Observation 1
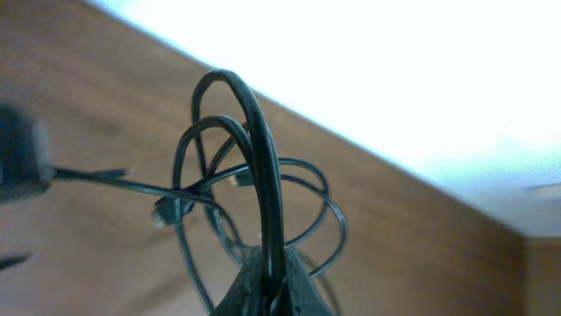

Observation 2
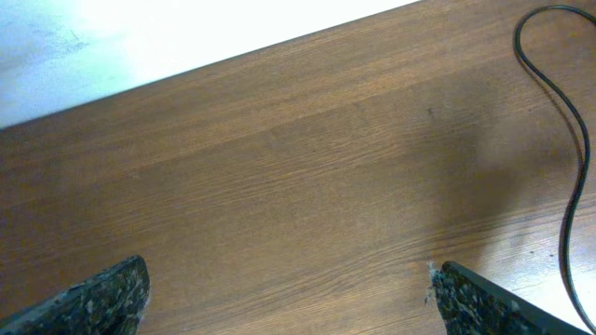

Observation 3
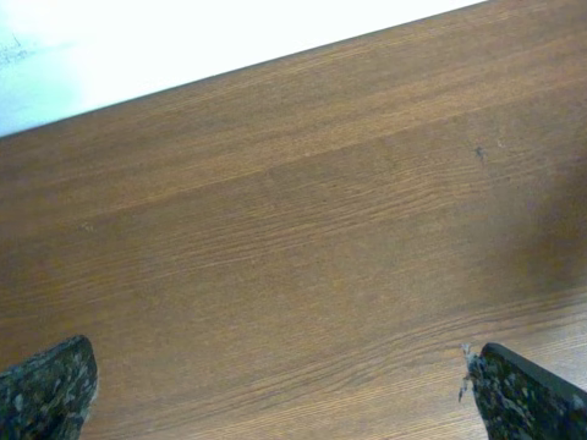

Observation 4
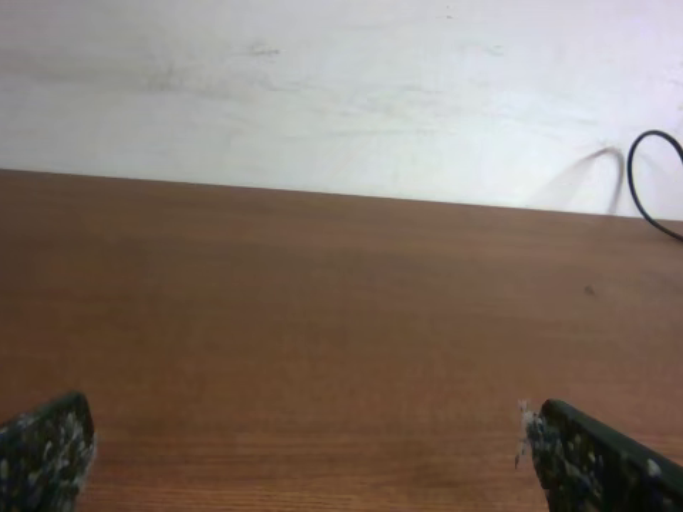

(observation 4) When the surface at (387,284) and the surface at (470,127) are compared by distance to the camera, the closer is the surface at (387,284).
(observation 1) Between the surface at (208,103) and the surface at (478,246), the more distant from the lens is the surface at (478,246).
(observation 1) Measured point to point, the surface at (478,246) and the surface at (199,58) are 62.9cm apart.
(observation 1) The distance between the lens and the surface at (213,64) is 44.9cm.
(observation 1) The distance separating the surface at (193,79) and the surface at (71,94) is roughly 15.9cm.
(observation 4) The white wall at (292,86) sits 56.4cm from the camera.
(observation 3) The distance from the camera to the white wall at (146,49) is 46.8cm.
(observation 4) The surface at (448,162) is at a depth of 62.2cm.
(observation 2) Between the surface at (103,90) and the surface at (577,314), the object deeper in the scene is the surface at (103,90).
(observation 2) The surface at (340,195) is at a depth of 47.4cm.
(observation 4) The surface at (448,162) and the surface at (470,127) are 5.2cm apart.
